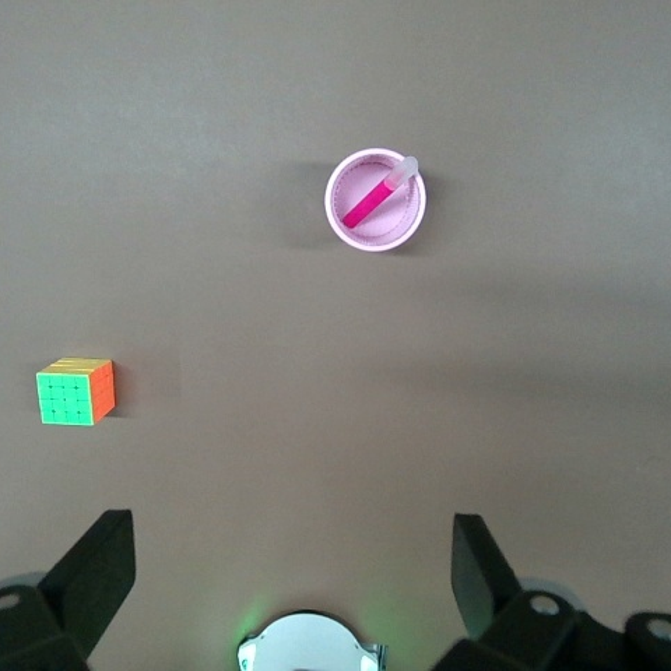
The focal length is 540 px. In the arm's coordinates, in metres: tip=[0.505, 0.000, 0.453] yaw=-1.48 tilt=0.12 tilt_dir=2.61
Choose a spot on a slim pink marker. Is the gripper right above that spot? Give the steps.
Slim pink marker: pixel (408, 167)
Where the gripper would land: (346, 321)
Gap right in the picture ≈ 0.061 m
Gap up in the picture ≈ 0.151 m
Picture right, in the arm's axes = (cos(yaw), sin(yaw)) = (cos(-1.48), sin(-1.48)) = (0.091, -0.996)
Picture up, in the arm's axes = (-sin(yaw), cos(yaw)) = (0.996, 0.091)
Move = gap right · picture right + gap up · picture up = 0.061 · (0.091, -0.996) + 0.151 · (0.996, 0.091) = (0.156, -0.047) m
Goal = tip + move = (0.505, 0.000) + (0.156, -0.047) = (0.661, -0.047) m
Distance to move = √(0.156² + (-0.047)²) = 0.163 m
Lined up (within 0.02 m)? 0.163 ≥ 0.02, so no
